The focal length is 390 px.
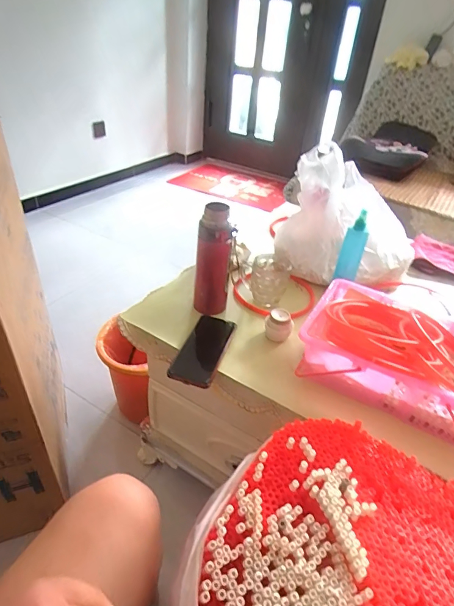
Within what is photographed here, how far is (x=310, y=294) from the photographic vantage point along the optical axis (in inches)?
35.04

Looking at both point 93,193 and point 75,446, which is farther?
point 93,193

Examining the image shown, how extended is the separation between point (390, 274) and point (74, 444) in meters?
0.93

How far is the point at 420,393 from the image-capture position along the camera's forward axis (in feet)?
1.80

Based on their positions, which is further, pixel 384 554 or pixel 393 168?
pixel 393 168

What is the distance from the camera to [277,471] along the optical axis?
0.50 m

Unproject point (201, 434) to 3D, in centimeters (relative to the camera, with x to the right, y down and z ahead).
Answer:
(-5.5, 28.6, 84.4)

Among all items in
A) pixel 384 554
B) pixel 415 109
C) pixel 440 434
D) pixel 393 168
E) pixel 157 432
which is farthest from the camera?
pixel 415 109

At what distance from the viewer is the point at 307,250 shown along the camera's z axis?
2.952ft

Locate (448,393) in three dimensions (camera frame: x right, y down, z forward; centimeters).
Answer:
(30.1, 12.3, 52.7)

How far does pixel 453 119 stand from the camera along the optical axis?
200.9 cm

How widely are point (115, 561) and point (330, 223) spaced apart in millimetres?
741

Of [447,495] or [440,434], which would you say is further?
[440,434]

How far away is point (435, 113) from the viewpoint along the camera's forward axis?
6.727ft

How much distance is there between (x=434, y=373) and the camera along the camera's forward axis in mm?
554

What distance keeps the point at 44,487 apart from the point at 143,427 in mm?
251

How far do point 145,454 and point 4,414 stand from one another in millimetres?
450

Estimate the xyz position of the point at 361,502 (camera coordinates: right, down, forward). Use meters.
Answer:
(0.155, 0.229, 0.446)

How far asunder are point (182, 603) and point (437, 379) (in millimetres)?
424

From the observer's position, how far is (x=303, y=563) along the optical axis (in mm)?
398

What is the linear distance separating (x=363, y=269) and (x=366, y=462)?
0.47 meters

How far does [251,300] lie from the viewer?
2.802 feet

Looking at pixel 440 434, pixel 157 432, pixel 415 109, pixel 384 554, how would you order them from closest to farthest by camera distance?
pixel 384 554, pixel 440 434, pixel 157 432, pixel 415 109
